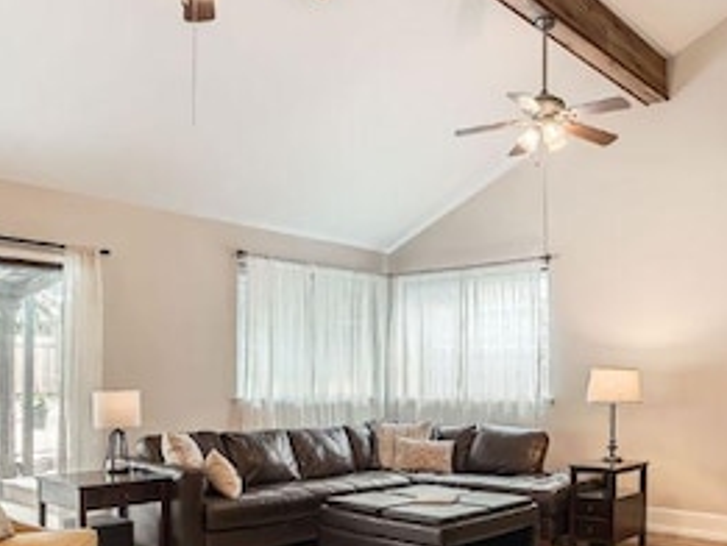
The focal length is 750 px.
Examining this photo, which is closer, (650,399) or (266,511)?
(266,511)

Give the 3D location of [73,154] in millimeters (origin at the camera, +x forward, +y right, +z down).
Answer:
(5424, -1988, -778)

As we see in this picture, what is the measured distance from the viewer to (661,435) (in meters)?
5.78

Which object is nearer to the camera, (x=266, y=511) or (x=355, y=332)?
(x=266, y=511)

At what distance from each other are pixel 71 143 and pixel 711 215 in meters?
4.68

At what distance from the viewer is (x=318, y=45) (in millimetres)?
5114

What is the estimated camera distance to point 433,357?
745cm

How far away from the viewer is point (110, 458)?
525 cm

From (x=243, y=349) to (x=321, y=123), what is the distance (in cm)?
211

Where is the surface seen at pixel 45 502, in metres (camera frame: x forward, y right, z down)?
(4.82, -2.05, 1.51)

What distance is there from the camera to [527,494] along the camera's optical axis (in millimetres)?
5154

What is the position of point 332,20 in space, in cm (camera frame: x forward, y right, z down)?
(493, -18, -154)

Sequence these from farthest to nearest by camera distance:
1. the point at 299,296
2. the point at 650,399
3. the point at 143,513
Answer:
1. the point at 299,296
2. the point at 650,399
3. the point at 143,513

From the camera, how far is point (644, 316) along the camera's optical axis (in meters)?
6.03

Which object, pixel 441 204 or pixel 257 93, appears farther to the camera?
pixel 441 204

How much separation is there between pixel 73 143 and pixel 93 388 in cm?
174

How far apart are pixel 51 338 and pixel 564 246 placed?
4253mm

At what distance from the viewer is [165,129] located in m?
5.47

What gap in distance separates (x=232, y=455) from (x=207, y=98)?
2516 millimetres

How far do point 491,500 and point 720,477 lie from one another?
84.5 inches

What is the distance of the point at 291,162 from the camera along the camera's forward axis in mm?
6256

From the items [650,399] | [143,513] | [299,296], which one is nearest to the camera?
[143,513]

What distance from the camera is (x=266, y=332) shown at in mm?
6871
